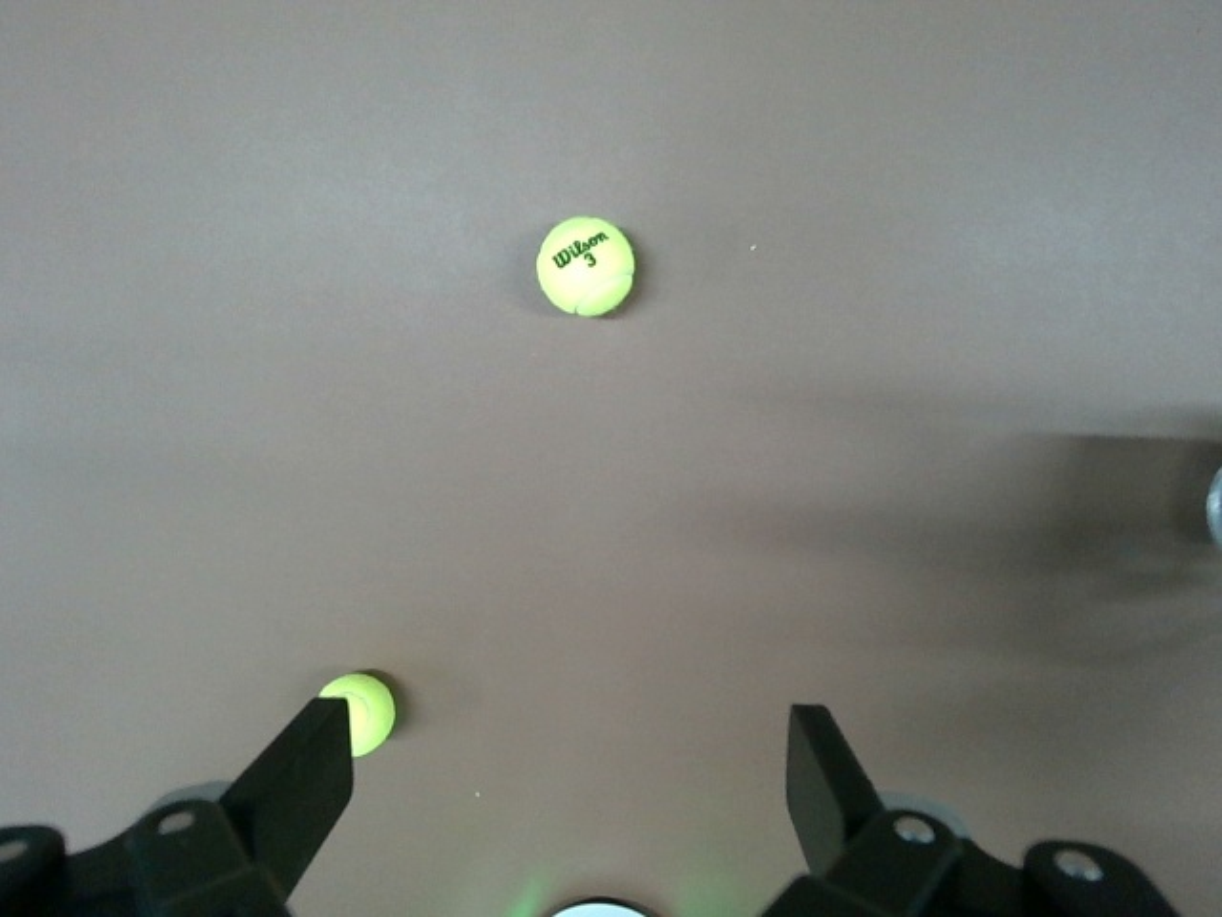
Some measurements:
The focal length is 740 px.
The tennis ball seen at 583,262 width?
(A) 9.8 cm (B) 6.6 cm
(B)
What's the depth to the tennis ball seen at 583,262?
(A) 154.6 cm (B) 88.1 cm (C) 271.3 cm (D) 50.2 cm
(D)
